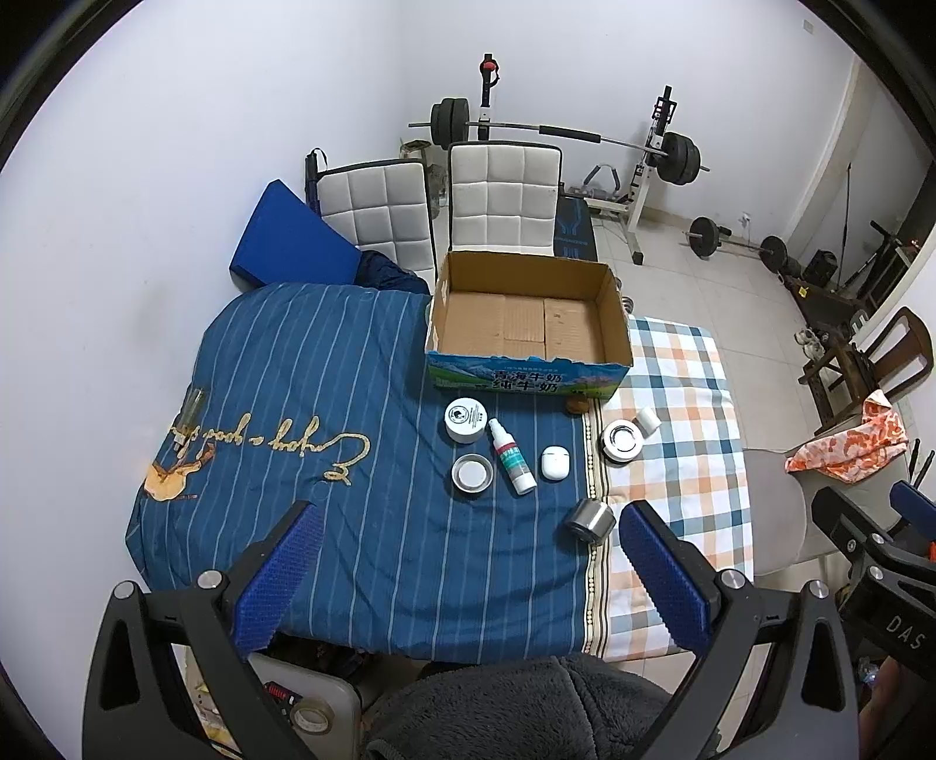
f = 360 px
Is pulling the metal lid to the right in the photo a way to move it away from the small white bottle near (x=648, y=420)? no
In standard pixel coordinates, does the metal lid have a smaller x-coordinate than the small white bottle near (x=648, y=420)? yes
